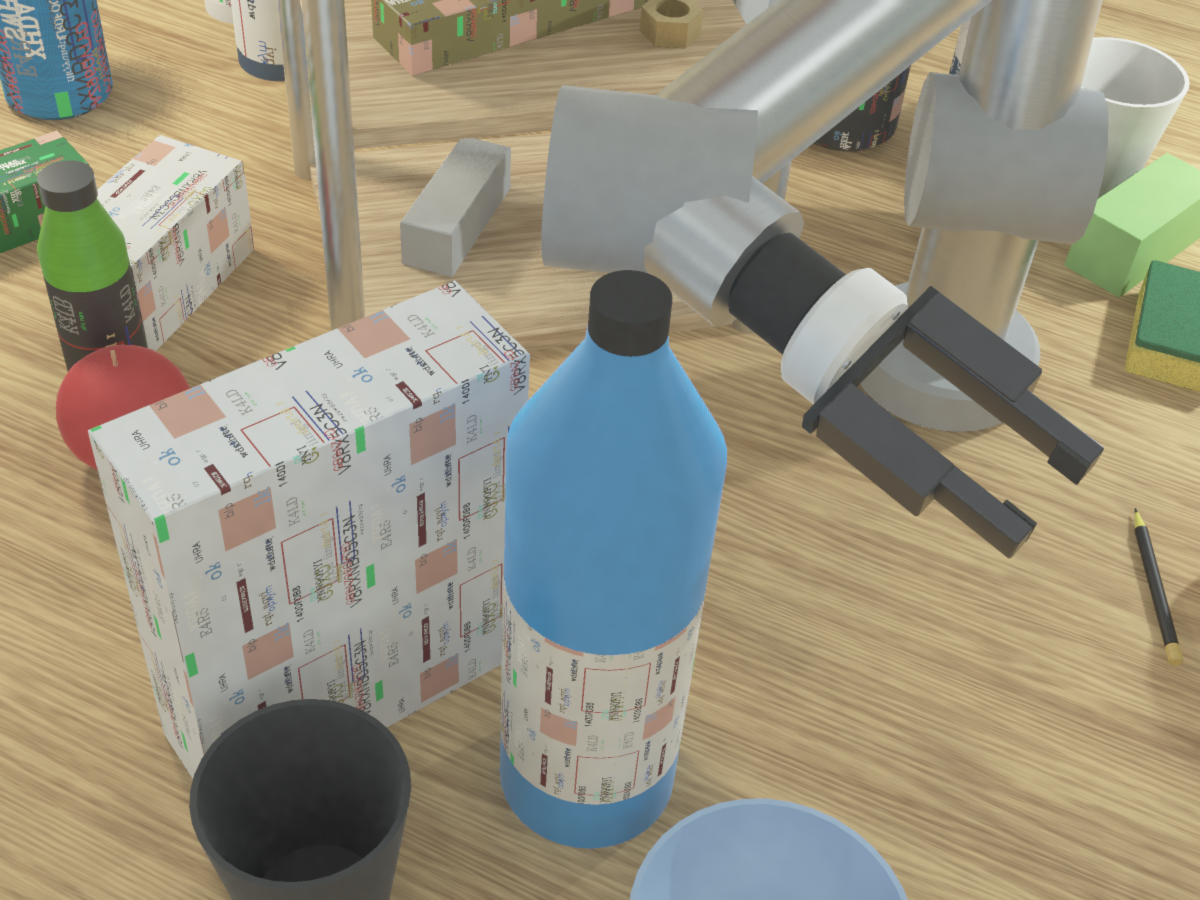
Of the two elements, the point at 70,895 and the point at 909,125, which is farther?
the point at 909,125

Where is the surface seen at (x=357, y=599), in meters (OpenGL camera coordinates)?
(-0.111, -0.068, -0.709)

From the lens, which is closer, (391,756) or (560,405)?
(560,405)

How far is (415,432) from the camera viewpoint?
66.1cm

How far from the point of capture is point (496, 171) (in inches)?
41.64

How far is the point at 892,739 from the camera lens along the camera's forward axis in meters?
0.807

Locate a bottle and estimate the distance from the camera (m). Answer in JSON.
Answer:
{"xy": [605, 573], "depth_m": 0.605}

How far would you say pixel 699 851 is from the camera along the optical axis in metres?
0.733

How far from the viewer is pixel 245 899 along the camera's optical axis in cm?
64.4

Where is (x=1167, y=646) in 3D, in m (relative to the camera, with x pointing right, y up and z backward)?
(0.312, -0.108, -0.854)

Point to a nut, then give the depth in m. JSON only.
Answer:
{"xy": [671, 22], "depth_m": 0.918}

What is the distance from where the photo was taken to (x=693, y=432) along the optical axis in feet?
1.938

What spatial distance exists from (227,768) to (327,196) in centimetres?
34.0

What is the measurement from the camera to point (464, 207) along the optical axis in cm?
102.3

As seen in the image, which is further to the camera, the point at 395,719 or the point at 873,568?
the point at 873,568

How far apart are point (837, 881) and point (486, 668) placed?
21.2 cm

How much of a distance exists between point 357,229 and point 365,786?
33.8 centimetres

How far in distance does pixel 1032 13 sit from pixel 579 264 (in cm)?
28.2

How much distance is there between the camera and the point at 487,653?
31.86 inches
